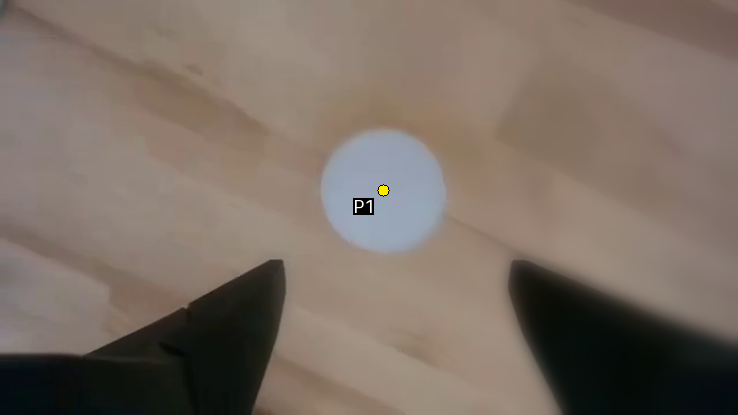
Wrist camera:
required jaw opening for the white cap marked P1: 44 millimeters.
